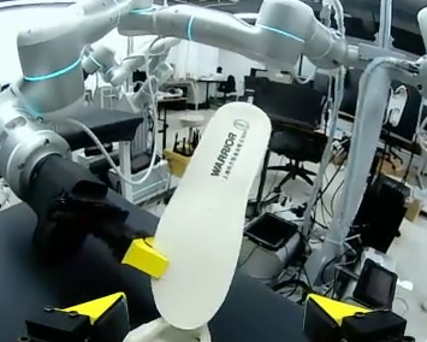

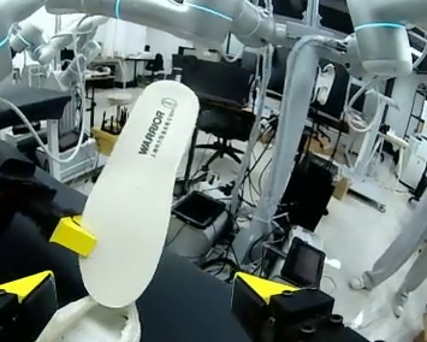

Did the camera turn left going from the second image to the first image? yes
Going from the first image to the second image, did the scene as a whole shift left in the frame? yes
